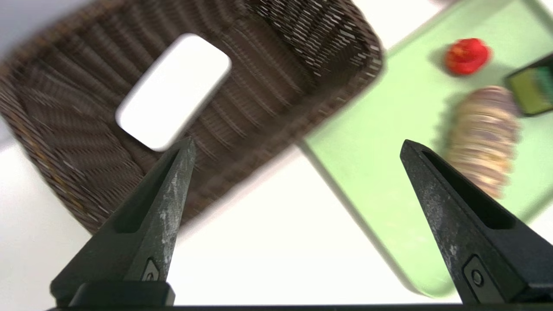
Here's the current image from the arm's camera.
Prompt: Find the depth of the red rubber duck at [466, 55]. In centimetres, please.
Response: roughly 33.2 cm

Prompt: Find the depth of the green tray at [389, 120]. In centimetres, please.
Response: roughly 34.9 cm

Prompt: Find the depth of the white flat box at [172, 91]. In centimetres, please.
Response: roughly 29.8 cm

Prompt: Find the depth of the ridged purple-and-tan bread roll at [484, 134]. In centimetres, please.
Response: roughly 31.0 cm

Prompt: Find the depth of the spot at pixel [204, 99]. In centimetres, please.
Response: roughly 30.2 cm

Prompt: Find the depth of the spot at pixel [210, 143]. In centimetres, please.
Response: roughly 32.6 cm

